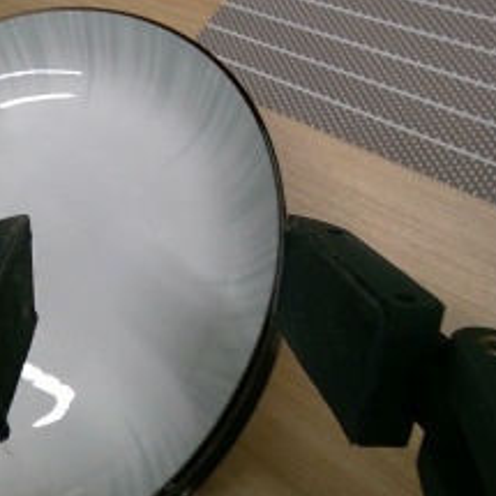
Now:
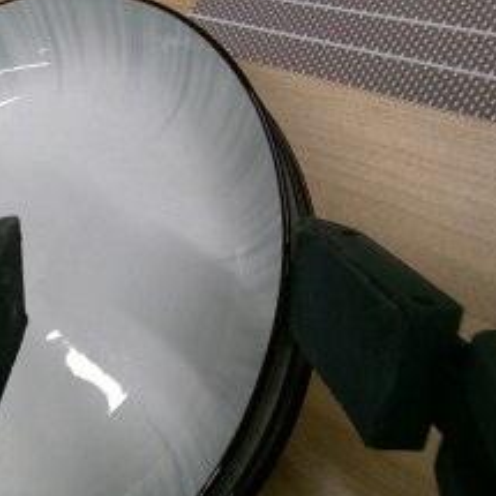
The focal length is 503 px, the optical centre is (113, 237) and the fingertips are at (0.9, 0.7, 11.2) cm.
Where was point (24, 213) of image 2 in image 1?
[34, 209]
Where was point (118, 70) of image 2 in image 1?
[146, 93]
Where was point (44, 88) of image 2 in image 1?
[72, 95]
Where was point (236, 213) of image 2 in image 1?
[235, 243]
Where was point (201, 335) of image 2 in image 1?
[185, 348]
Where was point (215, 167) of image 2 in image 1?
[222, 197]
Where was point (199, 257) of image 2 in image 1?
[194, 277]
